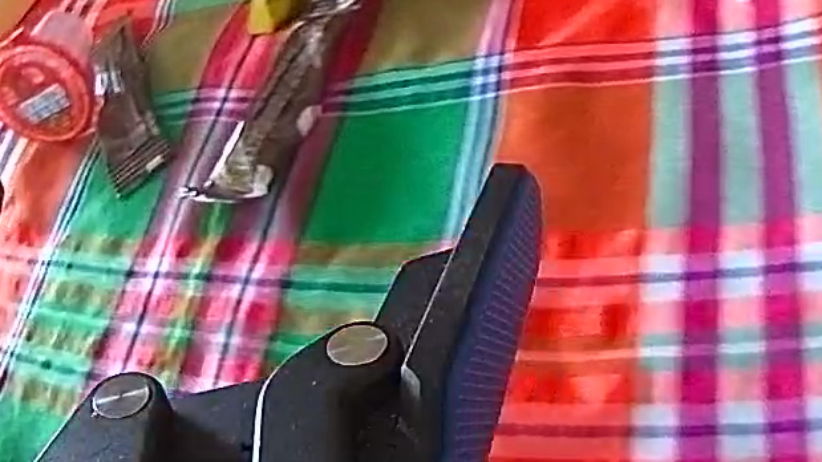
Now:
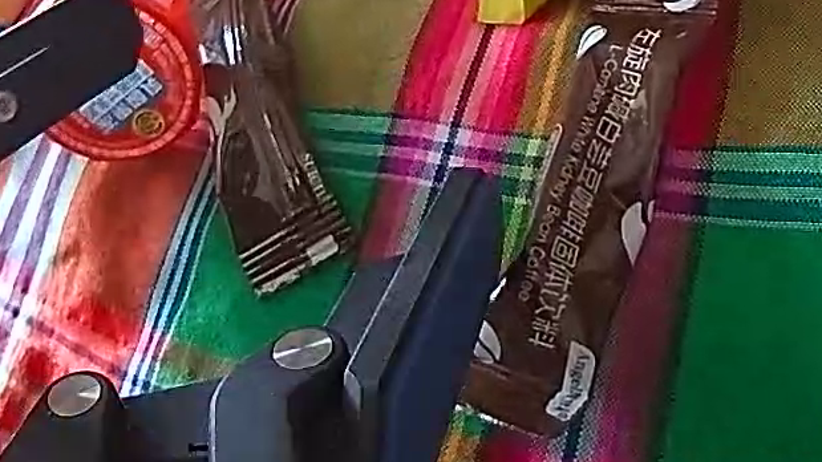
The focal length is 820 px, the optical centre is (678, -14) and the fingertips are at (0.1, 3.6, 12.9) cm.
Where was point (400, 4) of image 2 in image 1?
[209, 32]
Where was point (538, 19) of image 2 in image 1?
[279, 27]
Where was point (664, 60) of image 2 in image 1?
[329, 36]
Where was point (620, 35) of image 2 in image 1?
[310, 23]
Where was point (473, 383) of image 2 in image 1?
[212, 193]
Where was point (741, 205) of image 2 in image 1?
[364, 103]
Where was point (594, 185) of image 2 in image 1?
[285, 97]
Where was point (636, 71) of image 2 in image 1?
[315, 43]
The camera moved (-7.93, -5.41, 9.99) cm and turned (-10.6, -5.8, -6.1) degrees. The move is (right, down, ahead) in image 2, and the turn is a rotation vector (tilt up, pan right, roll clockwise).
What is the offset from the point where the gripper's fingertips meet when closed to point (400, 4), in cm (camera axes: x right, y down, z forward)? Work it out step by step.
In image 1: (209, 32)
Lens distortion: noticeable, but triangulation still works here
Without the rotation = (209, 32) rotated by (10.6, 5.8, 6.1) degrees = (315, -163)
Shift in y = -163 − 4 = -167 px
Pixels from centre = -163 − (-14) = -149 px
Depth = (focal length × move down − pixels from centre × move ahead) / shift = (820 × (-5.41) − (-149) × 9.99) / (-167) = (-4436.2 − (-1488.51)) / (-167) = -2947.69 / (-167) = 17.7 cm
Right of the camera ≈ -6.3 cm
Down from the camera ≈ 0.4 cm
Offset = (right, down, depth) − fingertips = (-6.3, 0.4, 17.7) − (0.1, 3.6, 12.9) = (-6.4, -3.2, 4.8) cm
Between the fingers? no
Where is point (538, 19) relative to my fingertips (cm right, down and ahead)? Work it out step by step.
In image 1: (279, 27)
Lens distortion: noticeable, but triangulation still works here
Without the rotation = (279, 27) rotated by (10.6, 5.8, 6.1) degrees = (379, -161)
Shift in y = -161 − 19 = -180 px
Pixels from centre = -161 − (-14) = -147 px
Depth = (focal length × move down − pixels from centre × move ahead) / shift = (820 × (-5.41) − (-147) × 9.99) / (-180) = (-4436.2 − (-1468.53)) / (-180) = -2967.67 / (-180) = 16.5 cm
Right of the camera = (x − centre x) × depth / focal length = (538 − 678) × 16.5 / 820 = -2.8 cm
Down from the camera = (y − centre y) × depth / focal length = (19 − (-14)) × 16.5 / 820 = 0.7 cm
Offset = (right, down, depth) − fingertips = (-2.8, 0.7, 16.5) − (0.1, 3.6, 12.9) = (-2.9, -2.9, 3.6) cm
Between the fingers? no
